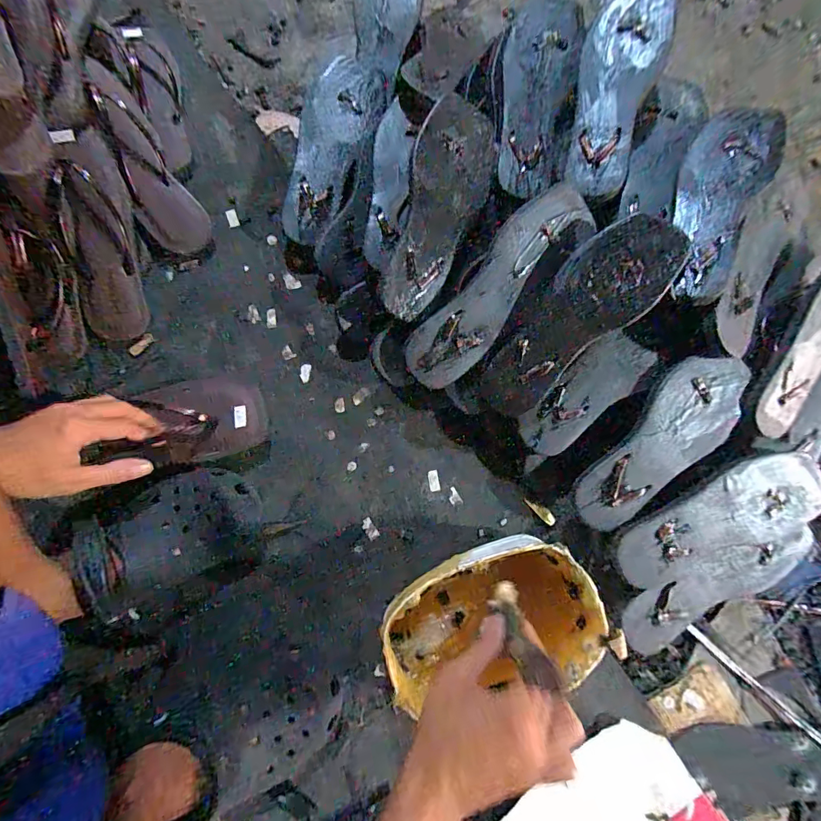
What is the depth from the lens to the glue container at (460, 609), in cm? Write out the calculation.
Edge pixels: (381, 642), (602, 602)
Real span across the view ≈ 22.5 cm
Apparent span = √((602 - 381)² + (642 - 602)²) = 225 px
Focal length ≈ 430 px
Distance from the camera = focal length · real span / apparent span = 430 · 22.5 / 225 = 43.0 cm
